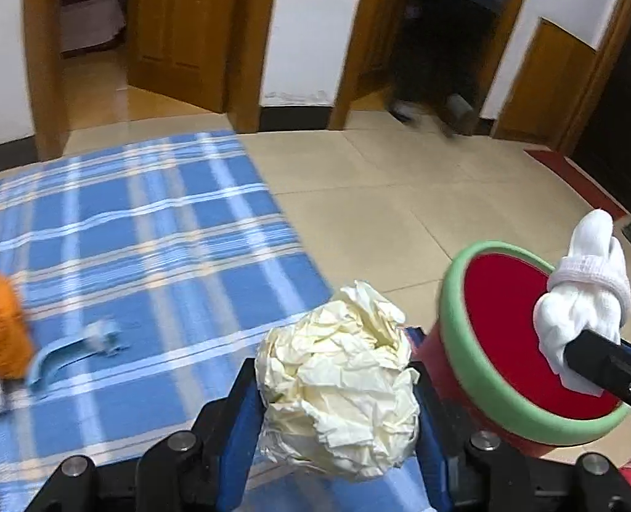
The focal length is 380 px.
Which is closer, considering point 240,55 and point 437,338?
point 437,338

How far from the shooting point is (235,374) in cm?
21.6

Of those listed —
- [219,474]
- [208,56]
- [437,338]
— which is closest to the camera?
[219,474]

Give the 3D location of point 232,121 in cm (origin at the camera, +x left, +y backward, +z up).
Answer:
(38.2, -161.4, 60.9)

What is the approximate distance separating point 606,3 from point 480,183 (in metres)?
1.848

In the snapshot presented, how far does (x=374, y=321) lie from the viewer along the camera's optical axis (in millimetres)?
107

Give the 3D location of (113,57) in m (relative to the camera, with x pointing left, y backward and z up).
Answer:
(1.566, -2.321, 1.531)

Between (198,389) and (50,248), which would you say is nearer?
(198,389)

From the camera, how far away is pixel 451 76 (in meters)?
1.958

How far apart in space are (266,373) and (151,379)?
140mm

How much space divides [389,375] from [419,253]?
114.8cm

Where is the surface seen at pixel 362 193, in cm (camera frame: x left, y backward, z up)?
(-17.2, -139.5, 23.4)

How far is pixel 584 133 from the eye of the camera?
223.4cm

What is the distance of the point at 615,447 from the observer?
2.436ft

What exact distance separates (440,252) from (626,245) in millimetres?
1346

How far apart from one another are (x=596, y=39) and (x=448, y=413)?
9.935 feet

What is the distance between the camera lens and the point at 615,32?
1646mm

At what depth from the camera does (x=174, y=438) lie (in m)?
0.076

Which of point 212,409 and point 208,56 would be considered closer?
point 212,409

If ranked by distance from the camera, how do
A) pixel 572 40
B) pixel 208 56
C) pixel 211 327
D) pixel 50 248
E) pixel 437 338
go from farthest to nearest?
pixel 572 40, pixel 208 56, pixel 437 338, pixel 50 248, pixel 211 327

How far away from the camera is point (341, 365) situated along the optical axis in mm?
89

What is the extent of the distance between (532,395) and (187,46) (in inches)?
75.73

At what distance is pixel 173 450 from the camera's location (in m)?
0.072
